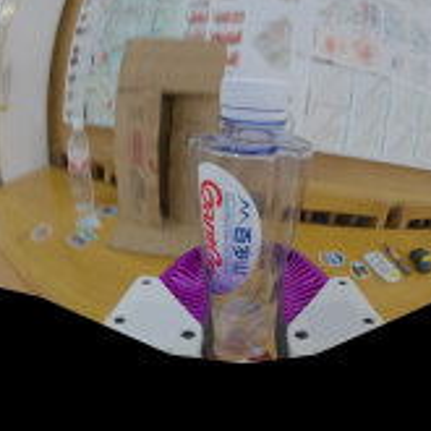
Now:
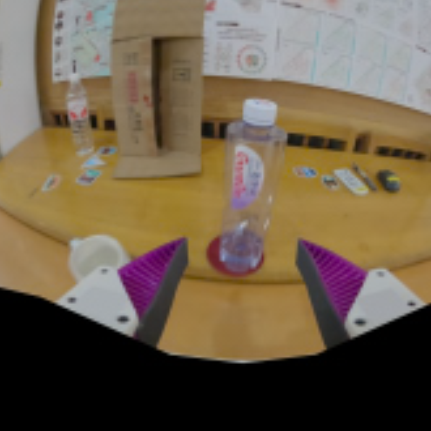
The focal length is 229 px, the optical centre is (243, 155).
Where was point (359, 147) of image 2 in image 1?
[390, 222]
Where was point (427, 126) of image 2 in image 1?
out of view
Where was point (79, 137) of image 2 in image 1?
[80, 188]
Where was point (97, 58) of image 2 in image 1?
[109, 106]
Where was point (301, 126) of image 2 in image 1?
[328, 202]
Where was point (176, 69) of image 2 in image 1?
[189, 131]
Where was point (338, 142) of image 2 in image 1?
[368, 218]
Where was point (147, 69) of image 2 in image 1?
[154, 128]
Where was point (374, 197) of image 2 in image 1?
[407, 282]
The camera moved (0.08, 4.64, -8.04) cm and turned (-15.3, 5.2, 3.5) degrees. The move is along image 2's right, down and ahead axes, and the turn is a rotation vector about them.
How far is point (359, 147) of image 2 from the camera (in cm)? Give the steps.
In image 1: (390, 222)
Lens distortion: too large to triangulate
Depth by eye ≈ 74.1 cm
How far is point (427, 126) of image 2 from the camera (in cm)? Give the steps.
In image 1: out of view, so can't triangulate
Depth by eye ≈ 71.1 cm
